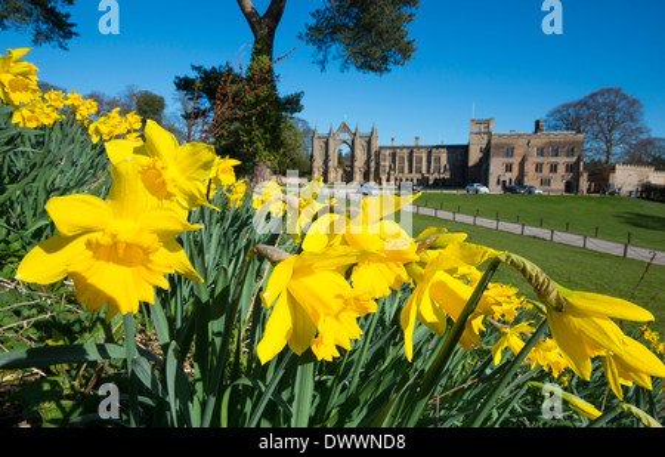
Do you know how wide the yellow daffodil seen at [111, 246] is?
8.8 cm.
For a two-finger grasp, how wide is the green stem seen at [223, 346]?
0.9 cm.
Give me the longest visible dimension of the daffodil petal seen at [605, 306].
4.7 cm.
Which is nearer in depth, the green stem seen at [223, 346] or the daffodil petal seen at [605, 306]?
The daffodil petal.
